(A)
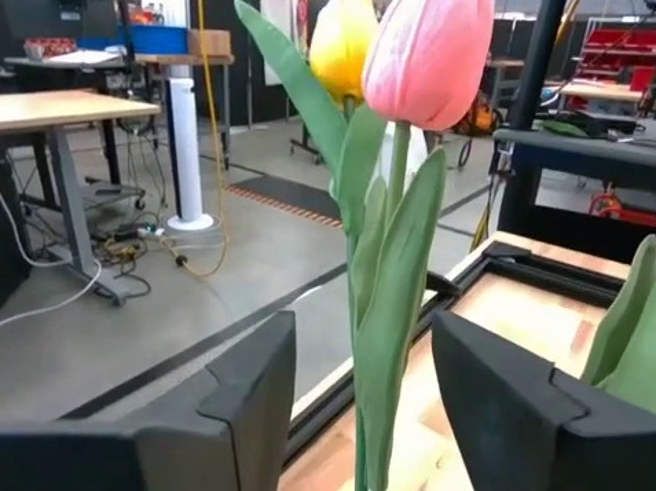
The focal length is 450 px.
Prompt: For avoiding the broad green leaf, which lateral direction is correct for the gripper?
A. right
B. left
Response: B

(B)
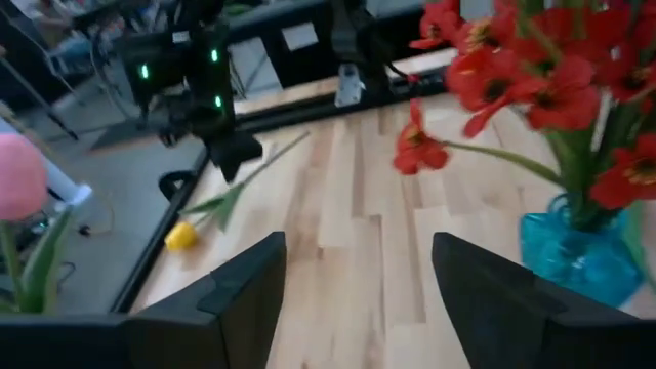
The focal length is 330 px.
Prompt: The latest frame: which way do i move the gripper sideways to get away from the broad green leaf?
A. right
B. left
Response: A

